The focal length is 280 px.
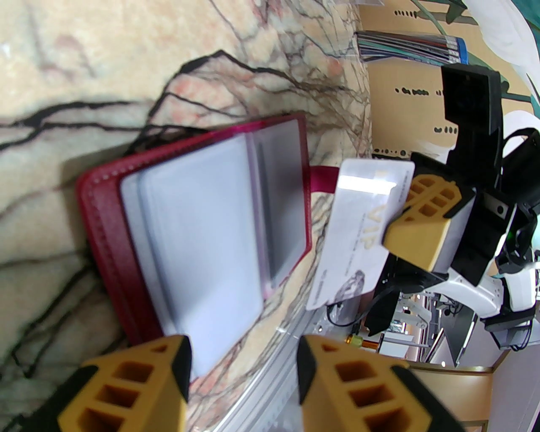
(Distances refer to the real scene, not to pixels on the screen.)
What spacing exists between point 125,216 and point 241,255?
6.4 cm

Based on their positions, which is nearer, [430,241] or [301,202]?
[430,241]

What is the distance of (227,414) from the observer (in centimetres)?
15.7

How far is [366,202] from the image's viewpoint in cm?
12.5

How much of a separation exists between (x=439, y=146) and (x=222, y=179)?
0.623 metres

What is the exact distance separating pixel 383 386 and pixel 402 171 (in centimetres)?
10.5

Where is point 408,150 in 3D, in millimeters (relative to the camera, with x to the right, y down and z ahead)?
(377, -132, 558)

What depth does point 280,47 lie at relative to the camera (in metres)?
0.155

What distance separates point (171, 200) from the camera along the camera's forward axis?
0.282 ft

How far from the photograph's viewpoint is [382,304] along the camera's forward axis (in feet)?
2.198

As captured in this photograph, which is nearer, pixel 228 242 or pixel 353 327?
pixel 228 242

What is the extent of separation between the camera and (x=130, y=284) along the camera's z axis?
7.7 cm

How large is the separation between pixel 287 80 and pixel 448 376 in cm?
358.3

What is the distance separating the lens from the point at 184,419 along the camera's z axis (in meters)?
0.072

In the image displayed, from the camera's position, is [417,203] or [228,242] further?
[417,203]

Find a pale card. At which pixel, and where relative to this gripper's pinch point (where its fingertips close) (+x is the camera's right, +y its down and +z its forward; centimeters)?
(358,236), offset (6.2, -3.1, 4.2)

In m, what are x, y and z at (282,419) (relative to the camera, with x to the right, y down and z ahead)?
(0.047, 0.264, 0.270)

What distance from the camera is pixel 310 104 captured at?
0.207 m
